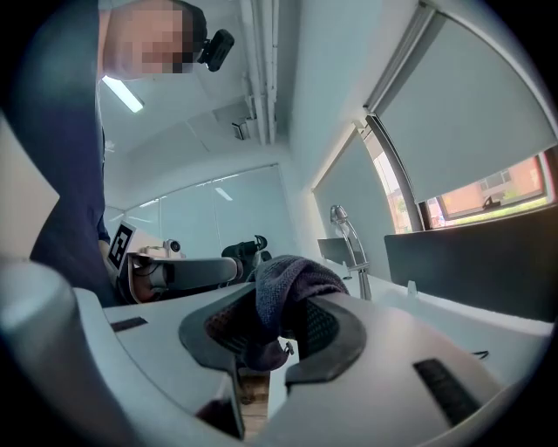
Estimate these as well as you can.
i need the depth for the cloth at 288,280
0.3 feet.
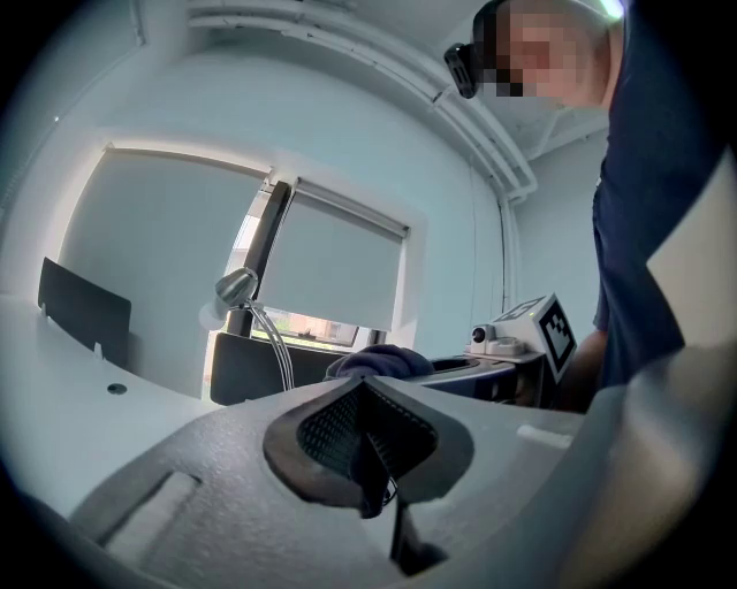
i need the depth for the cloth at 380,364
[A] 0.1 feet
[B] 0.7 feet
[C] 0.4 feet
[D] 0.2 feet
[C]
